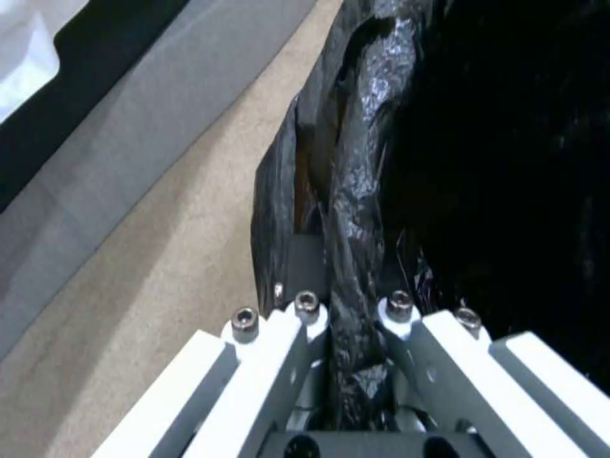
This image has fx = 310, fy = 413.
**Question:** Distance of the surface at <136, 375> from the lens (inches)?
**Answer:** Somewhere near 17.4 in.

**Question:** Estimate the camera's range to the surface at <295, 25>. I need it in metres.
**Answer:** Depth: 0.780 m.

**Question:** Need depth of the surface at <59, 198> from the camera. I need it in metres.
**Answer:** Roughly 0.440 m.

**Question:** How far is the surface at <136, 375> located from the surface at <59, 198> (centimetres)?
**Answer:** About 22.0 cm apart.

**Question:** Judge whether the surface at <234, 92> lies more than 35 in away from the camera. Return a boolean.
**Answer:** False

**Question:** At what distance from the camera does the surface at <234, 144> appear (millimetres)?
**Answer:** The surface at <234, 144> sits about 638 mm away.

